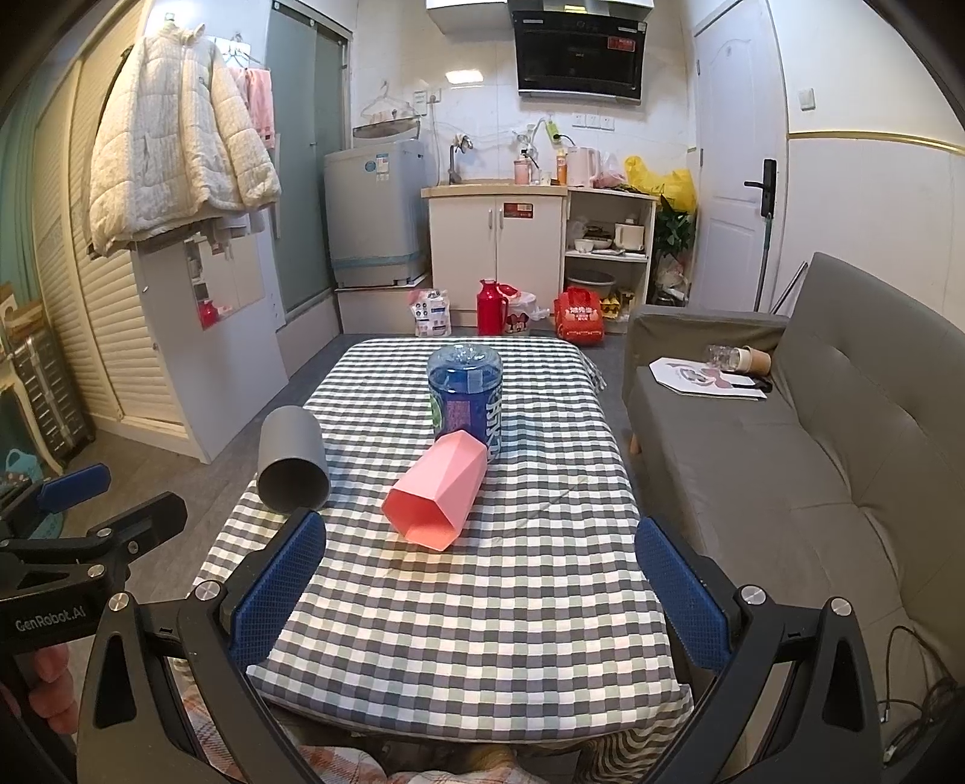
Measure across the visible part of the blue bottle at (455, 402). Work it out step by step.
True size ~ 6.5 cm
Opposite edges: (431, 402), (500, 402)
Size in the image = 500 - 431 = 69 px
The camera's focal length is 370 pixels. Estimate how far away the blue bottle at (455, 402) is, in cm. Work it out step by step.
Depth = focal length * true size / size in the image = 370 * 6.5 / 69 = 34.9 cm
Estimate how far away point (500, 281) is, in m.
1.924
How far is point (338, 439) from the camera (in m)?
0.417
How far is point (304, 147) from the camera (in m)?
1.436
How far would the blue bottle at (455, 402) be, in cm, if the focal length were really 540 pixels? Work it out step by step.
Depth = focal length * true size / size in the image = 540 * 6.5 / 69 = 50.9 cm
